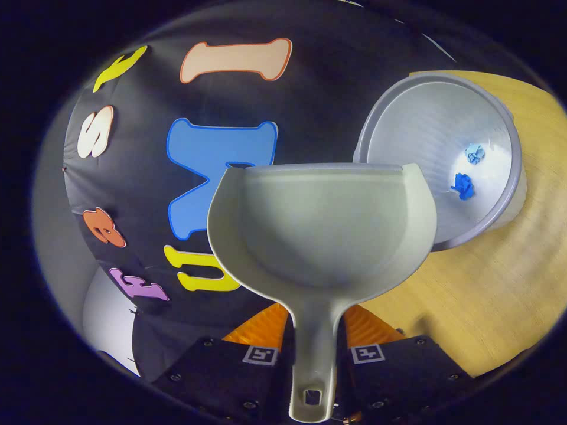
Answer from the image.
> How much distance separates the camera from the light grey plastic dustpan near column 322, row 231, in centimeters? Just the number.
16.6
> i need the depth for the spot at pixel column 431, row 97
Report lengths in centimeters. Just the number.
16.0
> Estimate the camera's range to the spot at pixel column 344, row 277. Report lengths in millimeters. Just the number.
146
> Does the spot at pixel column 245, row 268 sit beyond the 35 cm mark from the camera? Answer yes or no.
No.
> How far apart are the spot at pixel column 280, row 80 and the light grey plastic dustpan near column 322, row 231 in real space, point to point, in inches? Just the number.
19.4
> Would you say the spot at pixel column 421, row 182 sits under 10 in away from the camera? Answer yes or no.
Yes.
